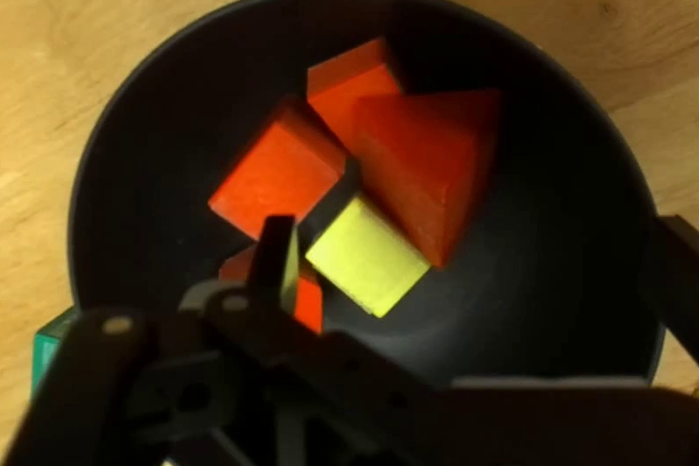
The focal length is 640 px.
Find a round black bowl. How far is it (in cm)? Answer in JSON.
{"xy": [568, 155], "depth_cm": 19.3}
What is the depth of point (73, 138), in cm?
26.0
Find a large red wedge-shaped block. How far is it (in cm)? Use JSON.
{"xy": [424, 155], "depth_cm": 19.1}
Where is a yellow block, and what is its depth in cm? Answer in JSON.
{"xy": [370, 257], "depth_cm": 21.3}
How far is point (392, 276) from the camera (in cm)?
21.5
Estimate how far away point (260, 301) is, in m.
0.12
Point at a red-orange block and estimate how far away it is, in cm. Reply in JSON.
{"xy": [281, 174], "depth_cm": 20.5}
